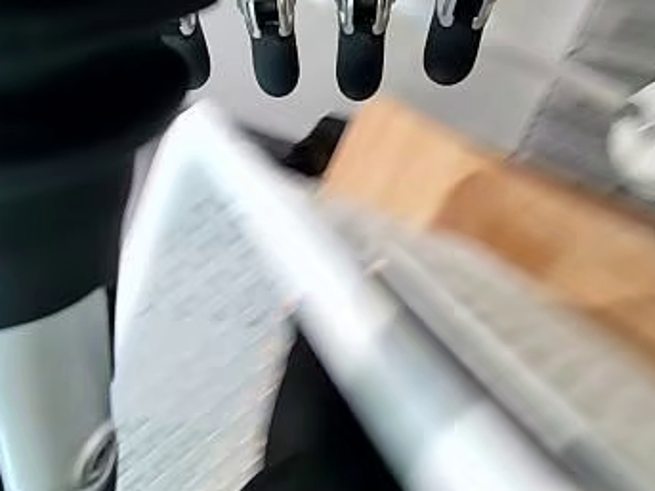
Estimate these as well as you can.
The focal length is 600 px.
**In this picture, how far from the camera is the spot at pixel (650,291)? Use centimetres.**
About 20 centimetres.

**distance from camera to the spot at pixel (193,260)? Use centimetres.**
26 centimetres.

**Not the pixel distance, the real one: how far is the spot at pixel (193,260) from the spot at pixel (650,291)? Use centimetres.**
That's roughly 17 centimetres.

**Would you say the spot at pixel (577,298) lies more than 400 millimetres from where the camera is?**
No.

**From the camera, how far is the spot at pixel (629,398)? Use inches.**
5 inches.

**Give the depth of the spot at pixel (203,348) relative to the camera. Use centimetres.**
Depth: 28 centimetres.

